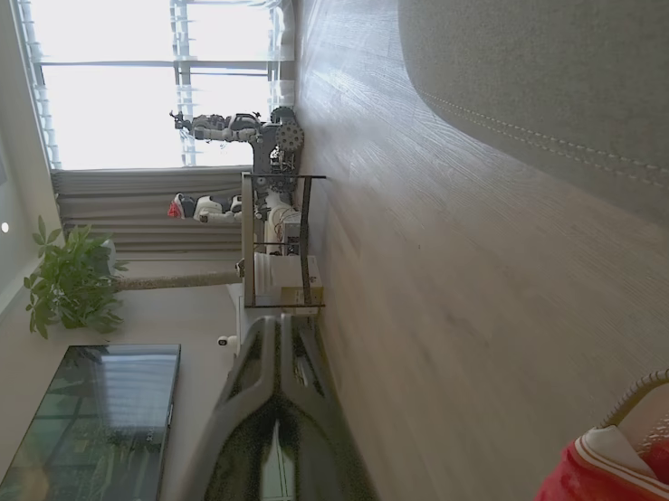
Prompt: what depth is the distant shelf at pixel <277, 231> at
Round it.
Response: 121 inches

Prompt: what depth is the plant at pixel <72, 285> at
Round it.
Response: 114 inches

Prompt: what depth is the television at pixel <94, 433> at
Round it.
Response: 85 inches

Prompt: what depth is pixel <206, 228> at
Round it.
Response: 150 inches

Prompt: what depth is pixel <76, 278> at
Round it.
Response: 114 inches

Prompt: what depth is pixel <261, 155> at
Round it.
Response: 131 inches

